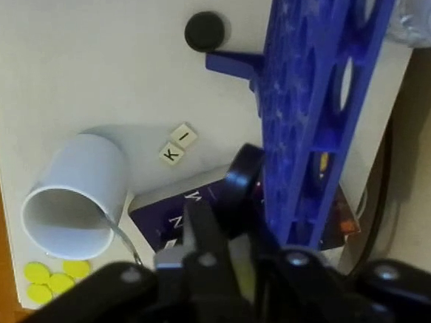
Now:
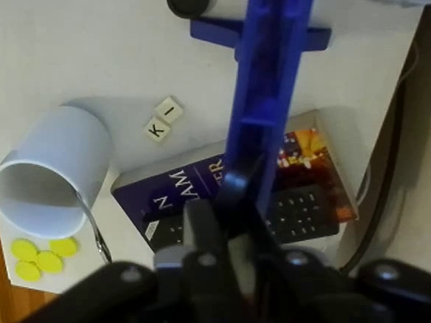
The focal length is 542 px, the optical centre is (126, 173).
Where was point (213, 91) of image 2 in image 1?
[224, 117]
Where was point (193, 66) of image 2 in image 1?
[206, 94]
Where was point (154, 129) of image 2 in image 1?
[169, 154]
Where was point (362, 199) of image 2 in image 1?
[361, 213]
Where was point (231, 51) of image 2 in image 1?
[246, 81]
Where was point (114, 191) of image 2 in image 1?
[131, 213]
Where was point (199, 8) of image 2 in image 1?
[215, 43]
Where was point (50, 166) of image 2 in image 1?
[81, 191]
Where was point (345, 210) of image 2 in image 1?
[348, 223]
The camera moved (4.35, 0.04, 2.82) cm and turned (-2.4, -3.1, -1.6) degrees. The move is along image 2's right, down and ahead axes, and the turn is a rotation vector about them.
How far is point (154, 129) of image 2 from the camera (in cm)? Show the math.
Match in image 1: (169, 154)
Lens distortion: small
Corrected for the turn = (169, 154) rotated by (2.4, 3.1, 1.6) degrees = (200, 133)
Disparity in x = 200 − 154 = 46 px
Pixels from centre = 200 − 126 = 74 px
Depth = (focal length × move right − pixels from centre × move ahead) / disparity = (542 × 4.35 − 74 × 2.82) / 46 = (2357.7 − 208.68) / 46 = 2149.02 / 46 = 46.7 cm
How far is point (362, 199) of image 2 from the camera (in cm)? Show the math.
Match in image 1: (361, 213)
Lens distortion: small
Corrected for the turn = (361, 213) rotated by (2.4, 3.1, 1.6) degrees = (395, 198)
Disparity in x = 395 − 362 = 33 px
Pixels from centre = 395 − 126 = 269 px
Depth = (focal length × move right − pixels from centre × move ahead) / disparity = (542 × 4.35 − 269 × 2.82) / 33 = (2357.7 − 758.58) / 33 = 1599.12 / 33 = 48.5 cm
